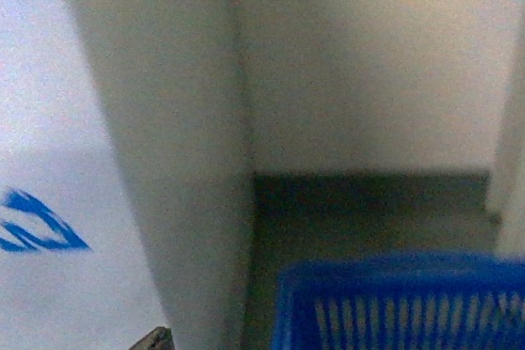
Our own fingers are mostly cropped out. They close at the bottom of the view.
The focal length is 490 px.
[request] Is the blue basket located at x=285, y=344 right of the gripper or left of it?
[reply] left
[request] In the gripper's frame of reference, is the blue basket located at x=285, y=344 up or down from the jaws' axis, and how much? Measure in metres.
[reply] 0.252 down
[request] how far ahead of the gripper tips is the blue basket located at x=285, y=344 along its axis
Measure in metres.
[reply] 0.278
